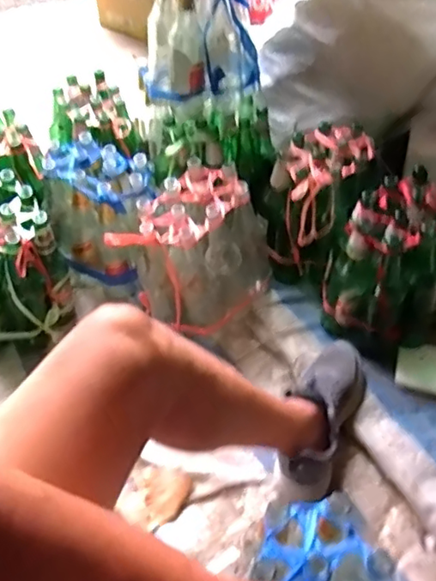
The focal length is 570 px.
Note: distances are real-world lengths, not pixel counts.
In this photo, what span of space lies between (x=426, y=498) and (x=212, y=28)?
35.89 inches

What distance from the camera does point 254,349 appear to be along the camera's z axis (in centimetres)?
109.2

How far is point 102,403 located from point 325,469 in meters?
0.454

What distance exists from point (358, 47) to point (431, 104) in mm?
239

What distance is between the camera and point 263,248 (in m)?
1.064

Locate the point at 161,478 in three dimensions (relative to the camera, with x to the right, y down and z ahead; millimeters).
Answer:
(-88, 294, 912)

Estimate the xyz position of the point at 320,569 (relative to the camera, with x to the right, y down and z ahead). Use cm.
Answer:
(10.7, 28.9, 60.7)

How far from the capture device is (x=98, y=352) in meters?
0.540

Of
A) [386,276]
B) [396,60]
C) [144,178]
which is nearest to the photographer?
[386,276]

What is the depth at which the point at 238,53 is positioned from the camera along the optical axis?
1.148 meters

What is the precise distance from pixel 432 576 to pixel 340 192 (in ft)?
2.136

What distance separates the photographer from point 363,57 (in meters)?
1.176

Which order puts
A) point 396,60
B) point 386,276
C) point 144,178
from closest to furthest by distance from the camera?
point 386,276, point 144,178, point 396,60

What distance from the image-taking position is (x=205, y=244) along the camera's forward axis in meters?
1.038

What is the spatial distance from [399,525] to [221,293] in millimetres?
483

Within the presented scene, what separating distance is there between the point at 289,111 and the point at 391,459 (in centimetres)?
74.6

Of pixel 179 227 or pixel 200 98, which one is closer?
pixel 179 227

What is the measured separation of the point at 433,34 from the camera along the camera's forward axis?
1.156 m

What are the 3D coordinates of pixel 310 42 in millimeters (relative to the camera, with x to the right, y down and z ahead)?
(192, -517, 1173)

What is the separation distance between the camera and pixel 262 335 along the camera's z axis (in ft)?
3.584

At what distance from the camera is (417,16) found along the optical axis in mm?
1121

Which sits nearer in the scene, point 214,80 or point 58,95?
point 214,80

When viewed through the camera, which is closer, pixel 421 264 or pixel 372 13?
pixel 421 264
